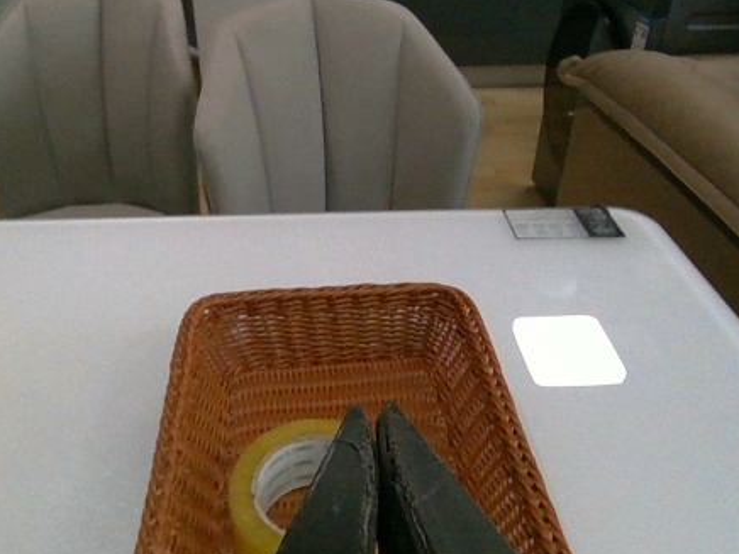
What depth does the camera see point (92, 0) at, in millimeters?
1275
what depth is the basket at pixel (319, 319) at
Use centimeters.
58.5
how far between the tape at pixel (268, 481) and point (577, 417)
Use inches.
10.8
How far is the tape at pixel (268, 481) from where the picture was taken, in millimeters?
444
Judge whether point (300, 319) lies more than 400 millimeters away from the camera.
Yes.
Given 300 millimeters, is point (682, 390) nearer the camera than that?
No.
